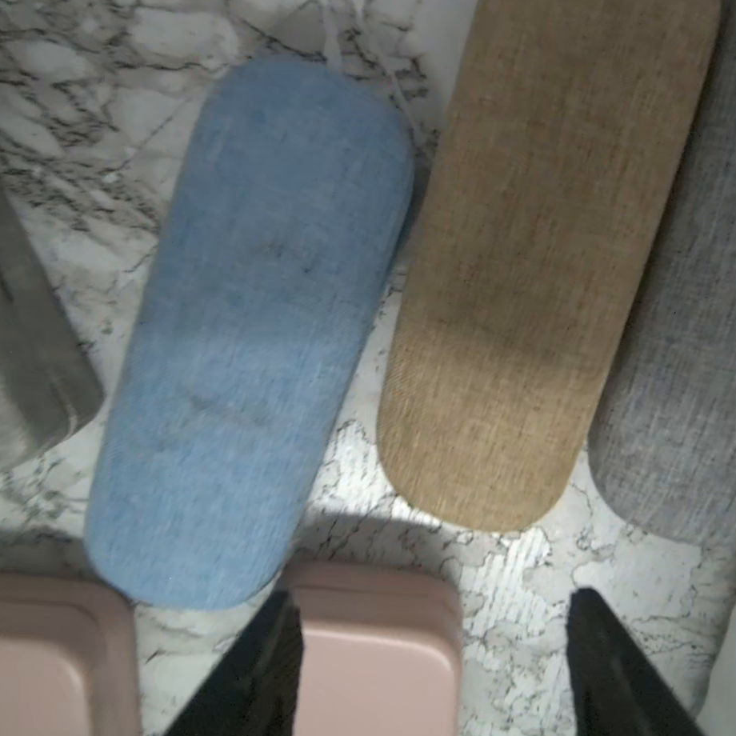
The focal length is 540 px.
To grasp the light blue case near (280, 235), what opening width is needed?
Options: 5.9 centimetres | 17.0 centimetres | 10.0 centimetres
5.9 centimetres

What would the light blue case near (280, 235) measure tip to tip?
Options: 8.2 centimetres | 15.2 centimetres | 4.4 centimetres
15.2 centimetres

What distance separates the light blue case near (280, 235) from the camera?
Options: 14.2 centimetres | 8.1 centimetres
14.2 centimetres

